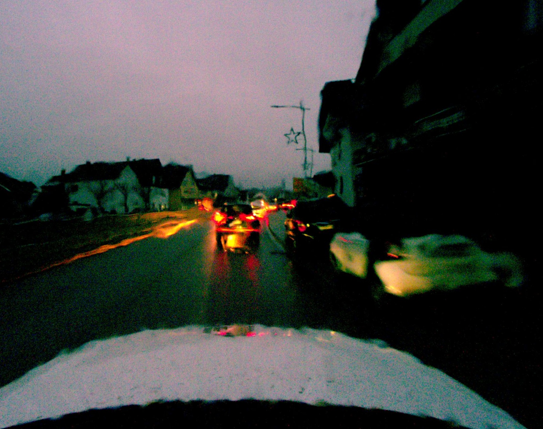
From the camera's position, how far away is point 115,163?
54781 millimetres

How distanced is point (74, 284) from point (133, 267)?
1.90 metres

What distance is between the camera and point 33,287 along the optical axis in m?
5.60

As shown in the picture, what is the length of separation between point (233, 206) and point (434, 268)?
9.14m

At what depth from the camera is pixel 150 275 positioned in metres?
6.93

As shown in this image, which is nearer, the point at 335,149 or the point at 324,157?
the point at 335,149

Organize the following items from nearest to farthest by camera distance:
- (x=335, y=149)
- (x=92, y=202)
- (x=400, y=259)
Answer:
(x=400, y=259) < (x=335, y=149) < (x=92, y=202)

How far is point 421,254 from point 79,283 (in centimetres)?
599

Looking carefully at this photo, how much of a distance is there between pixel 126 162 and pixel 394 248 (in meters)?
58.3

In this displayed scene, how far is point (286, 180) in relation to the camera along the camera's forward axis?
1424 inches

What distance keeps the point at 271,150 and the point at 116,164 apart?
33152mm

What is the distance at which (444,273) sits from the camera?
4420mm

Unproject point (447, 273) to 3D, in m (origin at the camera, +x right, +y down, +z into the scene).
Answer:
(2.16, 0.72, 4.41)

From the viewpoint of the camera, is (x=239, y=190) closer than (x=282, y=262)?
No

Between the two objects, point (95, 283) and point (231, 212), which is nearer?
point (95, 283)

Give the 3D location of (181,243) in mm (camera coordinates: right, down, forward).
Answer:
(-3638, 1143, 12525)

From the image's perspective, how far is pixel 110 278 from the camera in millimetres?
6508

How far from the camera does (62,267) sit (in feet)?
25.1

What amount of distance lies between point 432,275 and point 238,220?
9.02 metres

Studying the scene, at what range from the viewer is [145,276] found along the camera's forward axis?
22.1 feet

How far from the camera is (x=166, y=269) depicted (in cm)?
753

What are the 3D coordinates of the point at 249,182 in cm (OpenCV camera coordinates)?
(-91, -125, 1252)

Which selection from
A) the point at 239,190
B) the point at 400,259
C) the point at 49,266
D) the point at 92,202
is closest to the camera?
the point at 400,259
